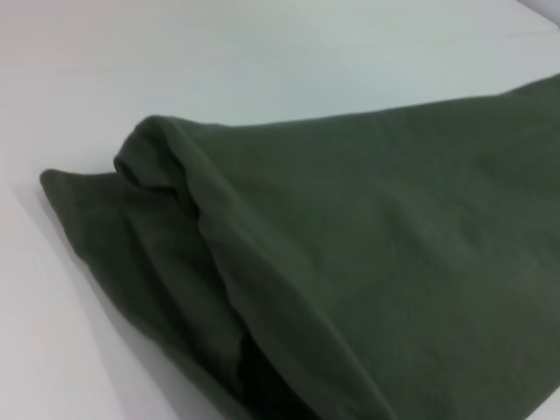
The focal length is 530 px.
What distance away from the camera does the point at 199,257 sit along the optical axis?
0.890ft

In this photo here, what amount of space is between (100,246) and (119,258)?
1.2 centimetres

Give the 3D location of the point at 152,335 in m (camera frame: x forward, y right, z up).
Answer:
(0.246, -0.056, -0.056)

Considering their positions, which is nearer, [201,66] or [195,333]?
[195,333]

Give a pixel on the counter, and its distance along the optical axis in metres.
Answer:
(176, 52), 0.454 metres

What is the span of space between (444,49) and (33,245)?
20.71 inches

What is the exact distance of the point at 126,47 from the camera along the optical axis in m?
0.438

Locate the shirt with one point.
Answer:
(350, 263)

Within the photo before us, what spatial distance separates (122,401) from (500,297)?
0.219 m

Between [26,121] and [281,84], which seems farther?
[281,84]

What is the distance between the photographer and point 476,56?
64.1 cm

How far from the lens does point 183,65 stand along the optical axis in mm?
442

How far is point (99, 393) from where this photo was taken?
22.1cm

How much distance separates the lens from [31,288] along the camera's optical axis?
25.0 cm

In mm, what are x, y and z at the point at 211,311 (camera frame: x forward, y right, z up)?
(254, -30, -47)

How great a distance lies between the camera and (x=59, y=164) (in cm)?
31.7

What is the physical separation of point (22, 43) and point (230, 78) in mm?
158

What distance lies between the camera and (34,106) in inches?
13.82

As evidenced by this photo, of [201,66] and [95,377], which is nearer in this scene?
[95,377]
